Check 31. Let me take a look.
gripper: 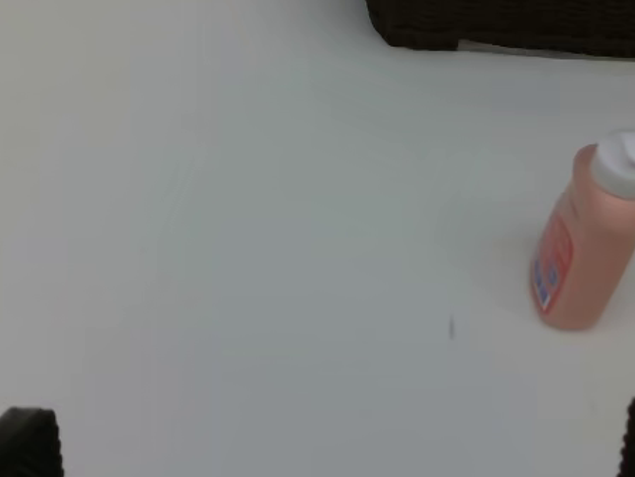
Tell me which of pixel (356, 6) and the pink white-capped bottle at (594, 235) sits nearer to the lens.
The pink white-capped bottle at (594, 235).
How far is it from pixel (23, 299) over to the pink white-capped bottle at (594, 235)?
26.5 cm.
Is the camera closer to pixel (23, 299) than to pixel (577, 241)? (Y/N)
N.
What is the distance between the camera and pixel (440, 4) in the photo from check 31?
49.2 cm.
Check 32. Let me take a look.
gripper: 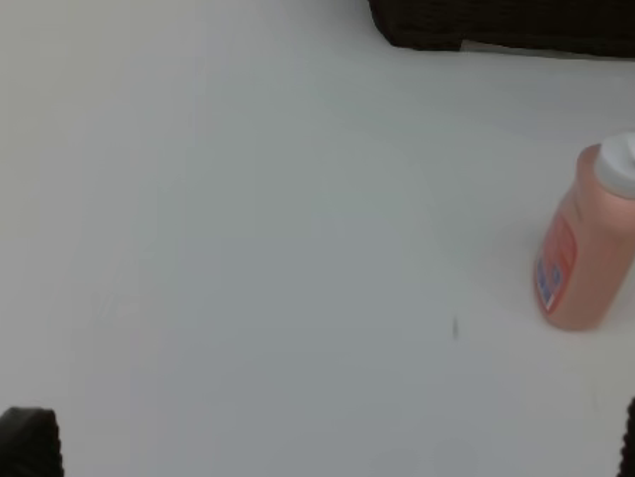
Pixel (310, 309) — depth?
41.8 cm.
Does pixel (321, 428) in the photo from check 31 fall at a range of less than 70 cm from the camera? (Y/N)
Y.
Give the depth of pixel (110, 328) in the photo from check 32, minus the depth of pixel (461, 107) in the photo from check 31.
-9.4 cm.
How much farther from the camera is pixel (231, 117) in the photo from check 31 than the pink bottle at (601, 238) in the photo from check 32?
14.6 cm.
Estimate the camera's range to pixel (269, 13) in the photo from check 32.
55.1 cm.
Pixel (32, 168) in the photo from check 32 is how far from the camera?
46.7 cm.
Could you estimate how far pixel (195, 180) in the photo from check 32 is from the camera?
46.7 cm.
